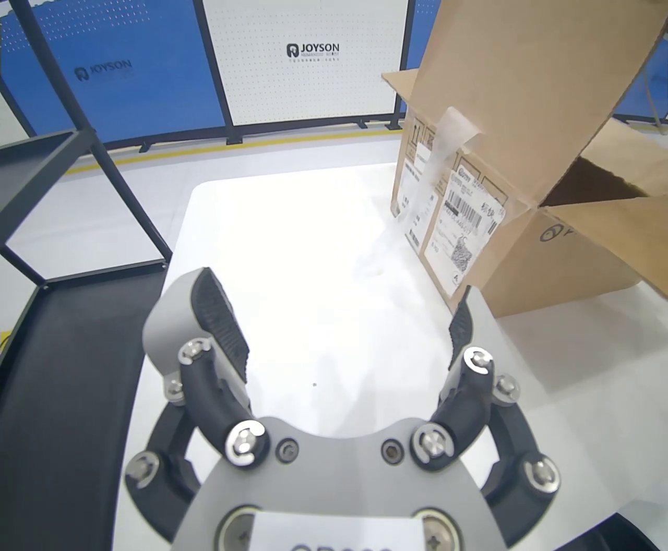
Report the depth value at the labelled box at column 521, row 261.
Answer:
220 millimetres.
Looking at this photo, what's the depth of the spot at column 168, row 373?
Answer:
80 millimetres.
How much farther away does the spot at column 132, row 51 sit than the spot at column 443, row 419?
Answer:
1491 millimetres.
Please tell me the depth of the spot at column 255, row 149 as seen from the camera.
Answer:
2104 millimetres.
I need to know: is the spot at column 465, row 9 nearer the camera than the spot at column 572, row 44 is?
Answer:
No.
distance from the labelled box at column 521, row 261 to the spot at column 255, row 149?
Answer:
2339 millimetres.
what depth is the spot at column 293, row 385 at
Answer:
243 millimetres.
